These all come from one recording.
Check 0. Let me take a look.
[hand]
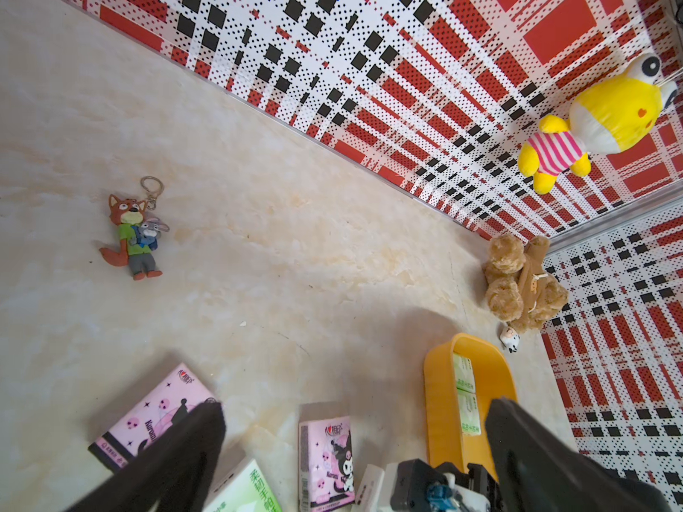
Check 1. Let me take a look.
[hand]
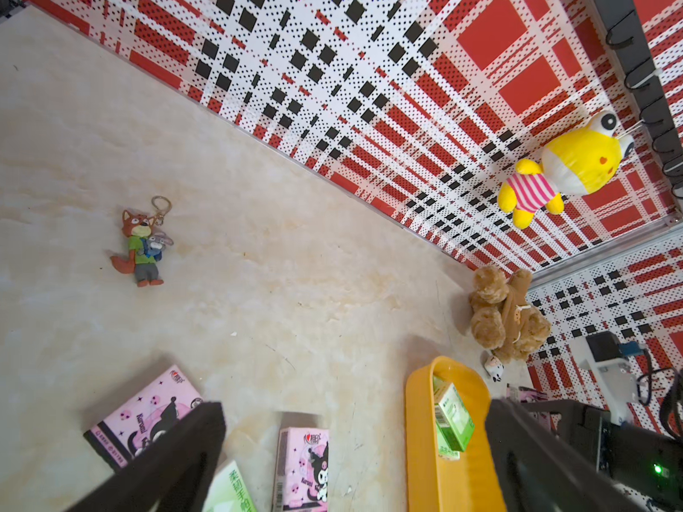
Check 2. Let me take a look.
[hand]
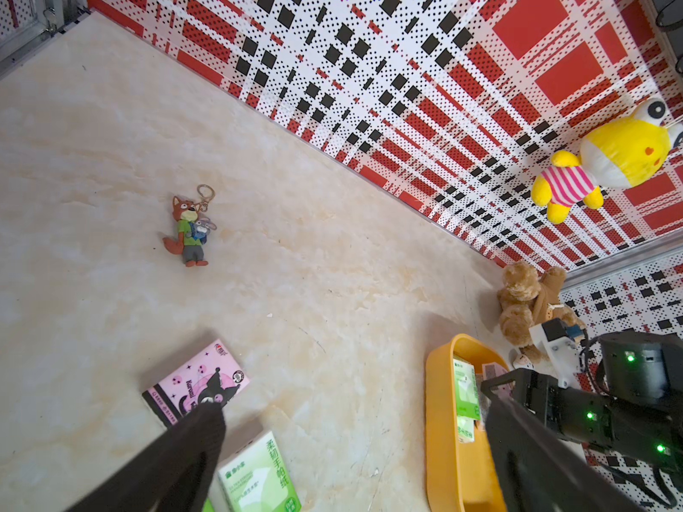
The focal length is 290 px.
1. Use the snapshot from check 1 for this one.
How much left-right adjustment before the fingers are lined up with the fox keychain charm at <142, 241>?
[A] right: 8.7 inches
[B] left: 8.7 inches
B
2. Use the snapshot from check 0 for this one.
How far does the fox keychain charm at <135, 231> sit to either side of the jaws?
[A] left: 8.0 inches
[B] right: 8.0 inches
A
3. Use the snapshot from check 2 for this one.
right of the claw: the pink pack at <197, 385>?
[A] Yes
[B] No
B
